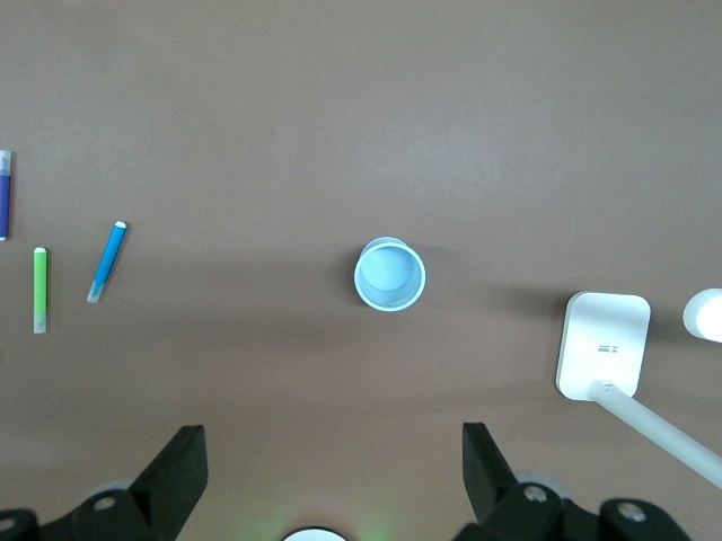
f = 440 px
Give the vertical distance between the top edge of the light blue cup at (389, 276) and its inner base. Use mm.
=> 91 mm
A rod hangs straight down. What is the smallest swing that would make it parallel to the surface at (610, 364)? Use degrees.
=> 88 degrees
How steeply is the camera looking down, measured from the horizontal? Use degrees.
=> 81 degrees
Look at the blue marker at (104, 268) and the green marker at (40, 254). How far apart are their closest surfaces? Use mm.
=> 61 mm
